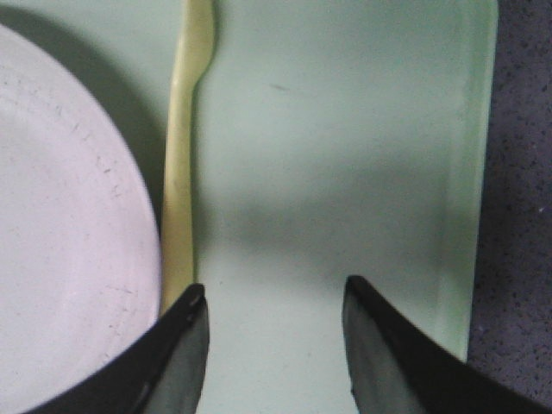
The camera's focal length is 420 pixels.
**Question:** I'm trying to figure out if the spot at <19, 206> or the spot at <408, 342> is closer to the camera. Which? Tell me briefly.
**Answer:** The spot at <408, 342>, it seems.

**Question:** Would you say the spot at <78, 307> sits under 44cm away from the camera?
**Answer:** yes

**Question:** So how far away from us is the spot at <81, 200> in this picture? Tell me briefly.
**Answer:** 17.7cm or so.

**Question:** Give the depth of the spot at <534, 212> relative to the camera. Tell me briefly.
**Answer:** About 18.2cm from the camera.

